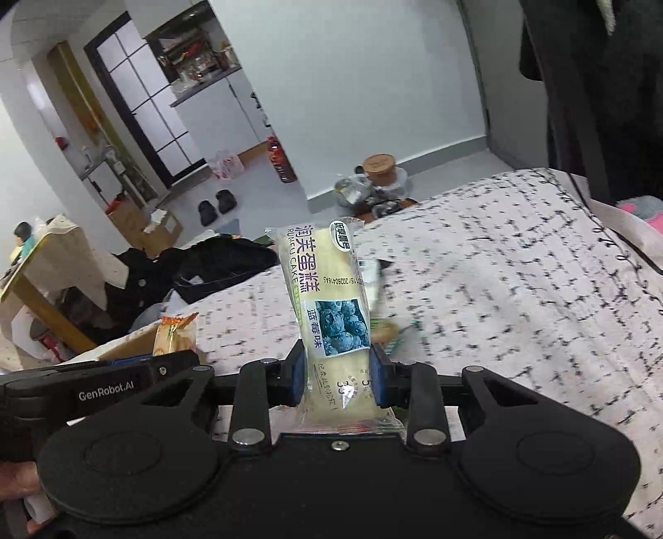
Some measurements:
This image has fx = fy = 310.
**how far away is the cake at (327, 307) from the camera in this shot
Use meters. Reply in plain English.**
In this image, the depth of the cake at (327, 307) is roughly 0.139 meters.

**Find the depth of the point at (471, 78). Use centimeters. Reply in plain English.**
The point at (471, 78) has a depth from the camera of 108.1 centimeters.

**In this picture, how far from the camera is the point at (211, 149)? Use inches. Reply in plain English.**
The distance from the camera to the point at (211, 149) is 88.9 inches.

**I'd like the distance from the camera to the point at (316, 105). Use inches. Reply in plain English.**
The point at (316, 105) is at a depth of 45.1 inches.

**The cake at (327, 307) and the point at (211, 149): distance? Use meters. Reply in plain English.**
distance from the cake at (327, 307) to the point at (211, 149) is roughly 2.584 meters

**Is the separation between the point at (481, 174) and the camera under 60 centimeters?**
Nope.

